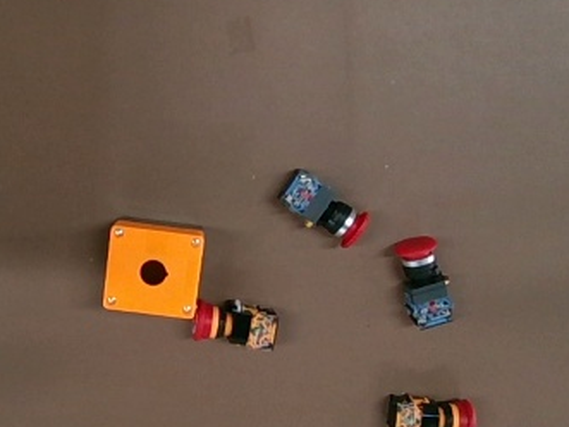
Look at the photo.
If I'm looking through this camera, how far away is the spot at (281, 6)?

Approx. 0.592 m

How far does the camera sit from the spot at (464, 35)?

Approx. 0.617 m

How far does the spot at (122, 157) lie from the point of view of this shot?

Approx. 0.590 m

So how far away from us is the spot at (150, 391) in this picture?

Approx. 0.620 m

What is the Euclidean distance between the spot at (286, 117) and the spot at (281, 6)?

Approx. 0.097 m

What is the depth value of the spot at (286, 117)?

Approx. 0.605 m

